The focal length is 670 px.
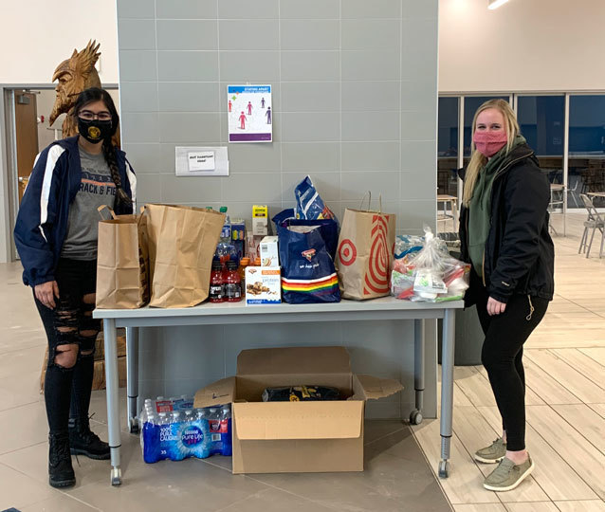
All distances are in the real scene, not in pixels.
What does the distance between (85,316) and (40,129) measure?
7.22 m

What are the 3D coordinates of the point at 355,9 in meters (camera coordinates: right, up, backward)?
(0.24, 1.14, -3.10)

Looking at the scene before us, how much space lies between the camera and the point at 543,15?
11594mm

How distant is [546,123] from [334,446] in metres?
11.8

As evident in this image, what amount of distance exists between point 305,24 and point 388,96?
1.66 feet

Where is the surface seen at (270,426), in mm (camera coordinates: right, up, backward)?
(-124, -666, -2631)

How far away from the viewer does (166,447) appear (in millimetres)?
2900

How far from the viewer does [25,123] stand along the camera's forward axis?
8.77 metres

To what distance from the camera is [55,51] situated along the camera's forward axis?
8.06 meters

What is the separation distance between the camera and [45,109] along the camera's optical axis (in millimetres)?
9367

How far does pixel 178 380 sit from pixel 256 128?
1.28 m

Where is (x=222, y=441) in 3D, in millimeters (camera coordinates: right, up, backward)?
(-351, -812, -2943)

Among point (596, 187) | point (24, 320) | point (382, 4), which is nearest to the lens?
point (382, 4)

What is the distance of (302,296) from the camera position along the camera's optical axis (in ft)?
8.61

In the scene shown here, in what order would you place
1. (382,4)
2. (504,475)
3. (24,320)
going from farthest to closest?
(24,320) → (382,4) → (504,475)

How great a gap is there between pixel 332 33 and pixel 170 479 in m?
2.09

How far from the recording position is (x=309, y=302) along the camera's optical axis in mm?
2639

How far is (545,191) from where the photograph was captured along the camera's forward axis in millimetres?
2477

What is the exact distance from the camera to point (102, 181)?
2730 millimetres

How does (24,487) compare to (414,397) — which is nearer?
(24,487)

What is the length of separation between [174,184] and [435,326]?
56.8 inches

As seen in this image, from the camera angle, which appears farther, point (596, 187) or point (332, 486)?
point (596, 187)

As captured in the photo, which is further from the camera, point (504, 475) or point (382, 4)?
point (382, 4)
